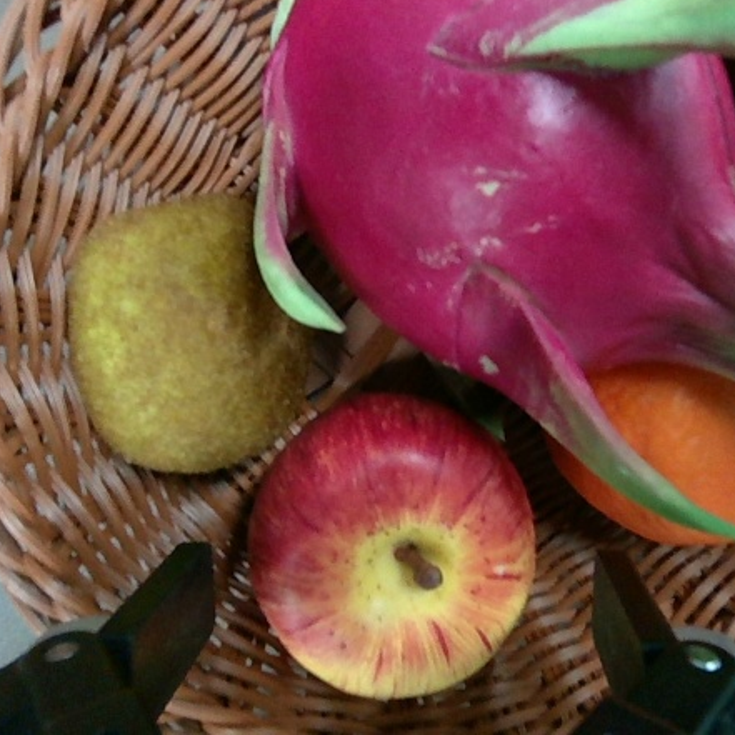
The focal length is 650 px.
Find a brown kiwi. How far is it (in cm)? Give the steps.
Location: (182, 337)
Endpoints: (128, 211), (239, 460)
Span in the image = √((239 - 128)² + (460 - 211)²) = 273 px
Actual span ≈ 6.4 cm
Distance from the camera = focal length × actual span / span in the image = 650 × 6.4 / 273 = 15.2 cm
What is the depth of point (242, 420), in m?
0.154
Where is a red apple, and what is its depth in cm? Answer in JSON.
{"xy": [394, 544], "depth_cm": 14.6}
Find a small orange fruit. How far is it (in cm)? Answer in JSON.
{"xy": [690, 454], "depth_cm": 14.8}
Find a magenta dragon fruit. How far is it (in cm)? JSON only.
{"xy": [524, 185], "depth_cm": 11.1}
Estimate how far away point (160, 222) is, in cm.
14.5
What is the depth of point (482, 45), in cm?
10.8
